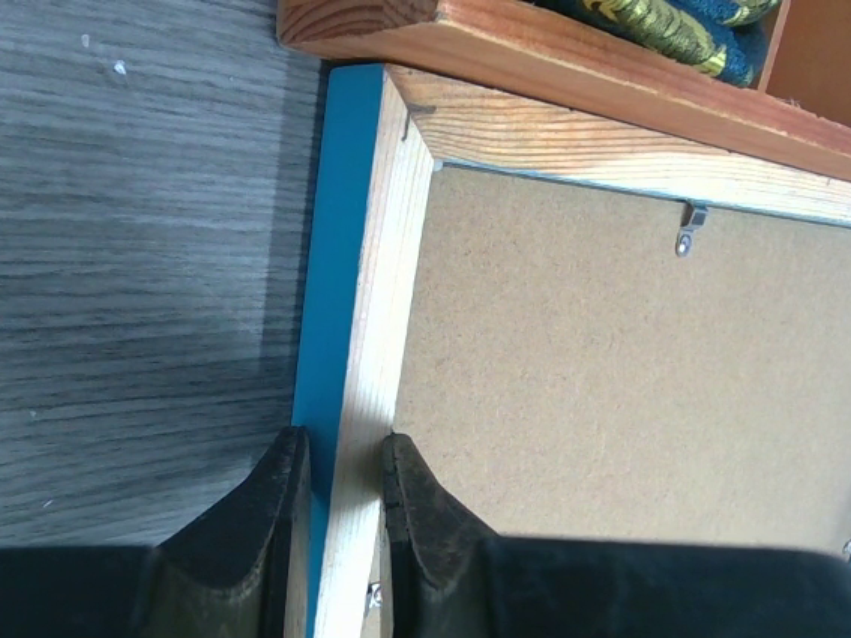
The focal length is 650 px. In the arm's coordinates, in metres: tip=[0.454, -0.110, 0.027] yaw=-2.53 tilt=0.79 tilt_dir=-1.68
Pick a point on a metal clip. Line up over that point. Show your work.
Metal clip: at (698, 213)
Where the gripper would land: (339, 442)
Offset right in the picture ≈ 0.126 m
Offset up in the picture ≈ 0.046 m
Picture right, in the arm's axes = (cos(yaw), sin(yaw)) = (cos(-2.53), sin(-2.53)) = (-0.819, -0.574)
Picture up, in the arm's axes = (-sin(yaw), cos(yaw)) = (0.574, -0.819)
Move = offset right × picture right + offset up × picture up = 0.126 × (-0.819, -0.574) + 0.046 × (0.574, -0.819) = (-0.077, -0.110) m
Goal = tip + move = (0.454, -0.110) + (-0.077, -0.110) = (0.377, -0.220) m
Length of the move = √((-0.077)² + (-0.110)²) = 0.134 m
Already lined up (within 0.02 m)? 0.134 ≥ 0.02, so no
